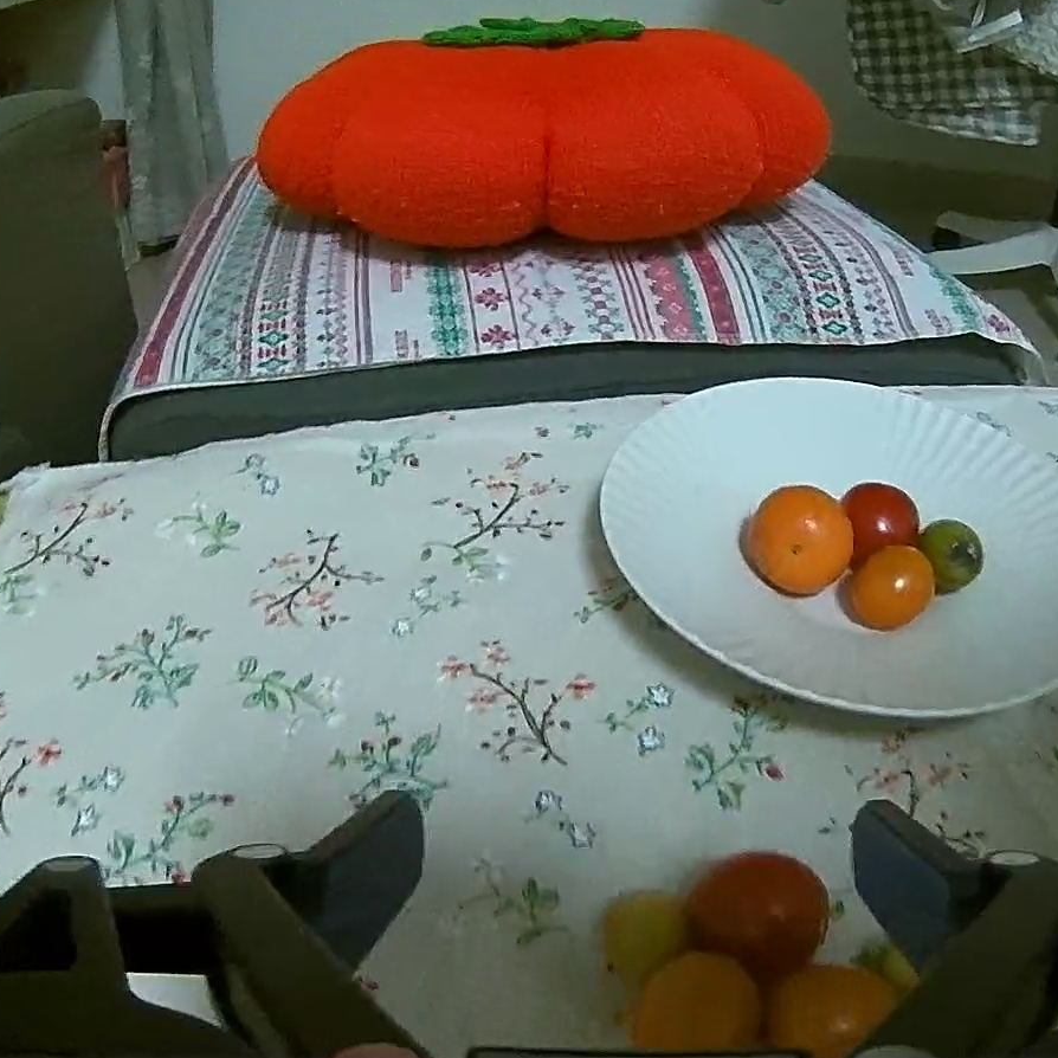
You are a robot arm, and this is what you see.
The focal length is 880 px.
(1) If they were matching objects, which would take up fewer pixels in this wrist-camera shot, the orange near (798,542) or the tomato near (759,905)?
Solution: The orange.
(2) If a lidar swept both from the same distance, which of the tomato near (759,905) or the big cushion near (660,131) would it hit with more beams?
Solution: The big cushion.
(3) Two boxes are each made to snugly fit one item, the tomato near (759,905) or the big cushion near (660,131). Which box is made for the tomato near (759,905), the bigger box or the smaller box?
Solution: The smaller box.
